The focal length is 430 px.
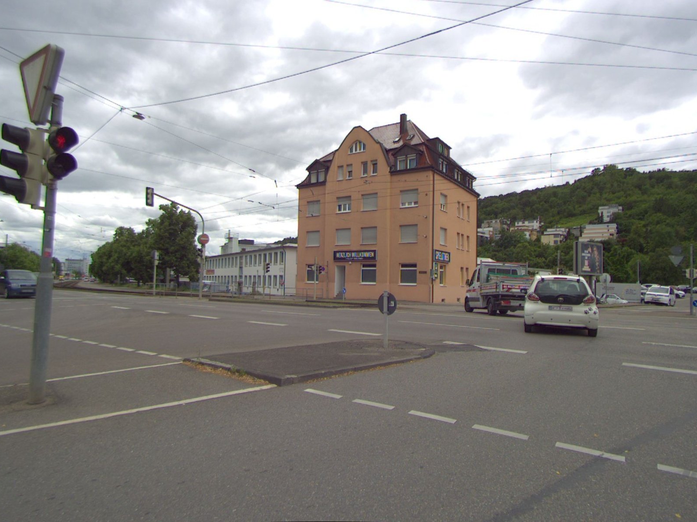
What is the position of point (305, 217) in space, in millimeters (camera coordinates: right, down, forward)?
(-4728, -4552, 46444)

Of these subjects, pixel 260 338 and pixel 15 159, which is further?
pixel 260 338

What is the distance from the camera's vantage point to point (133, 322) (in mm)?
11468

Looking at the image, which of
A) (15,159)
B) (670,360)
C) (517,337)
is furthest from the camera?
(517,337)

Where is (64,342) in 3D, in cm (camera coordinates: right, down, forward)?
(-566, 157, 824)

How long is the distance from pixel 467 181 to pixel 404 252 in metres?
15.2

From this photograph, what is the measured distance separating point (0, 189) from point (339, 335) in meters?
6.59

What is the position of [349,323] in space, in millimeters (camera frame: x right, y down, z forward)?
(27, 1603, 11394)

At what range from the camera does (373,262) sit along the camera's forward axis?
41213 mm

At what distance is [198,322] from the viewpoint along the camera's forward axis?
11.7 m

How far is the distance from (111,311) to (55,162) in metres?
11.6

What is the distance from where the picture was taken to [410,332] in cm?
995

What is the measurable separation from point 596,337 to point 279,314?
8791mm

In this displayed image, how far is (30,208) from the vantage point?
15.4ft

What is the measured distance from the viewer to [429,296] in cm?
3907

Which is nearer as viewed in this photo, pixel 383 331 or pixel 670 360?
pixel 670 360

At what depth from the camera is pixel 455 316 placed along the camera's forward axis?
14.1 metres

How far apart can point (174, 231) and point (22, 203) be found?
65.6 meters

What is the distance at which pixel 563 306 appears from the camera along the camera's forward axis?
1034cm

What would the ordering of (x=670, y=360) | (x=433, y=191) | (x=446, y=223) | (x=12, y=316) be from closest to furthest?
(x=670, y=360) < (x=12, y=316) < (x=433, y=191) < (x=446, y=223)

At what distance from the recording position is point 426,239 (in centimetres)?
3892

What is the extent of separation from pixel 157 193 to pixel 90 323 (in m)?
14.1

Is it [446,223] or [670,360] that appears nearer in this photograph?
[670,360]
